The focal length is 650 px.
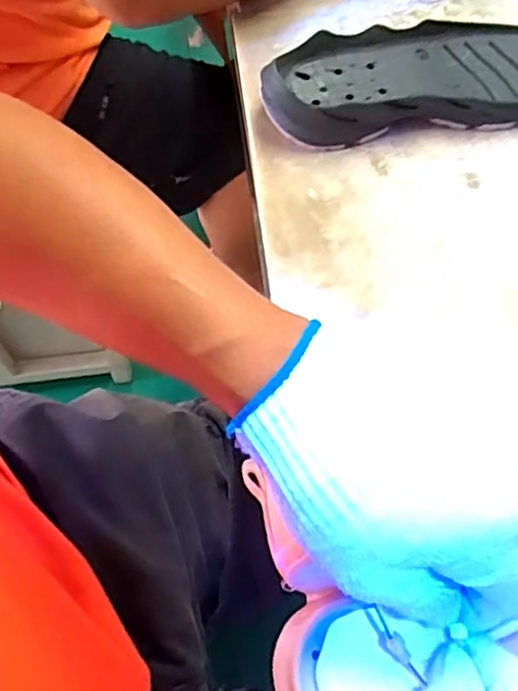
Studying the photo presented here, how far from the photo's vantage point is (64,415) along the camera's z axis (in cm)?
49.3

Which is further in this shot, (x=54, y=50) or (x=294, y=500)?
(x=54, y=50)

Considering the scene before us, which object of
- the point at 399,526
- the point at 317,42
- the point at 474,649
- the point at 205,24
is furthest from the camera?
the point at 205,24

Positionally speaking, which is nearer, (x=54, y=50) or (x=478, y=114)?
(x=478, y=114)

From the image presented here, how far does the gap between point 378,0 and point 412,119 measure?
0.154m

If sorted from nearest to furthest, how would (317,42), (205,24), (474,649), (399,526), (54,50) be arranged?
(399,526) → (474,649) → (317,42) → (54,50) → (205,24)

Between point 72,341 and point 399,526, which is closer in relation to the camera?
point 399,526

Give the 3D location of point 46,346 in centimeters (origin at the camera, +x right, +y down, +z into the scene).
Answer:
(-34.4, 0.1, 106.5)

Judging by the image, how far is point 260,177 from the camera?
0.465 m

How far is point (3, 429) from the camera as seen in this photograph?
489 millimetres

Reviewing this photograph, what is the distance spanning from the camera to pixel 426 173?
1.531 feet

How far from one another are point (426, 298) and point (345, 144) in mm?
140

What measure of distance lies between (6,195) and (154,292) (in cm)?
7.9

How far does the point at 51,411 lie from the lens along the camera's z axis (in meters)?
0.499

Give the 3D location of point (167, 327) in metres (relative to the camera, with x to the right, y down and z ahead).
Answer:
(-0.037, -0.008, 0.264)

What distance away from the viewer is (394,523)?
0.795 feet

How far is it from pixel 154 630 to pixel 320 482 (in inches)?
10.74

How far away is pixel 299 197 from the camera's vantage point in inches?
18.01

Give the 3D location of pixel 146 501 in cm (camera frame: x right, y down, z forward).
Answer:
(-8.1, 11.2, 47.5)

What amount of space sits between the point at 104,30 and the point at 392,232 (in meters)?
0.457

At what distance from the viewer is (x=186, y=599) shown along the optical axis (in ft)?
1.554

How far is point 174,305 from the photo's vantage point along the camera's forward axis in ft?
0.866

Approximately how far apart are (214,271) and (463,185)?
0.852ft
